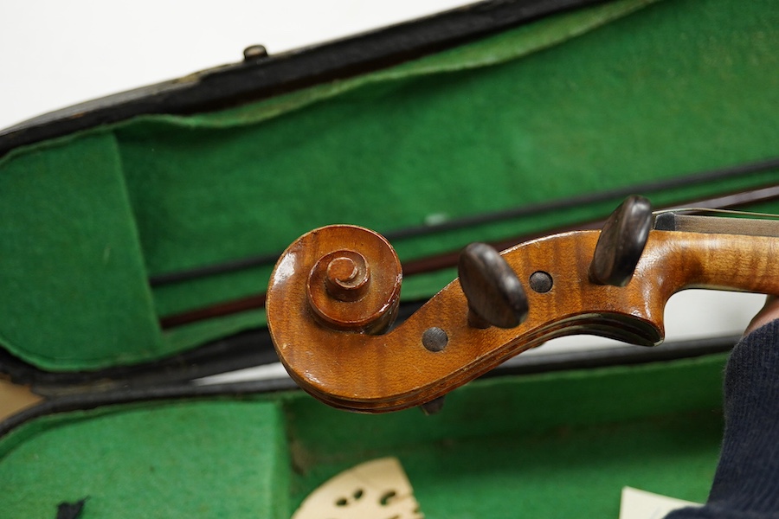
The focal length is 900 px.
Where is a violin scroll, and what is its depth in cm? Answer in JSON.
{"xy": [346, 277], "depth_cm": 23.3}
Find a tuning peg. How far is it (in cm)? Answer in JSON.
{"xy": [621, 242], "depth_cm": 21.7}
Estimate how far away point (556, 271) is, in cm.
25.9
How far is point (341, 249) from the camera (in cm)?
23.9
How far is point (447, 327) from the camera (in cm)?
26.0
